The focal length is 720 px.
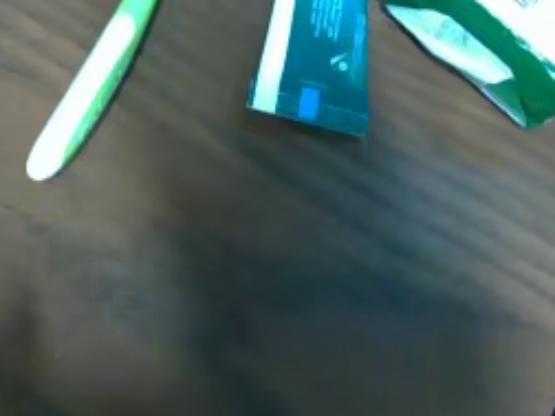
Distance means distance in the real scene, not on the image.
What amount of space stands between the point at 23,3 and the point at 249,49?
0.211 ft

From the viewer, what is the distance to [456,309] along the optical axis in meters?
0.190

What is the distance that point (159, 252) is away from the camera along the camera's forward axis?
0.176 m

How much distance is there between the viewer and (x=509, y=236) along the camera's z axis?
0.658 feet

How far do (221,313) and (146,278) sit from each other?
0.020 m

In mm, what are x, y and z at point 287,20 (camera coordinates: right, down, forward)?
(2, -51, 193)

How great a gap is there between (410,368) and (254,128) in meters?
0.072

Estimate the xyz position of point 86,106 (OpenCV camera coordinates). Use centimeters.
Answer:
(-4.9, -2.6, 17.7)

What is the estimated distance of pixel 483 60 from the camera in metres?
0.199

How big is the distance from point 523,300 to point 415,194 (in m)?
0.038

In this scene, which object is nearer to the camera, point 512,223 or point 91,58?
point 91,58

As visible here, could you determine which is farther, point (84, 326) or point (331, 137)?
point (331, 137)

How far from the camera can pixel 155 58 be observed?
0.630 feet

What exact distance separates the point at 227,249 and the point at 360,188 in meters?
0.040

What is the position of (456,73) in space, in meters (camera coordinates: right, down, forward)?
(0.052, -0.039, 0.213)

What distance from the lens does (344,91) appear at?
194mm

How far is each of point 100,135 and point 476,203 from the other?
0.337 feet

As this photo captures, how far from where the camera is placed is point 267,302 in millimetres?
179

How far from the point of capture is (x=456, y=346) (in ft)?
0.613

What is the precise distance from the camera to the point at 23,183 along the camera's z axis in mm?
173

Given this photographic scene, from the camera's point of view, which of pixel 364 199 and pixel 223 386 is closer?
pixel 223 386
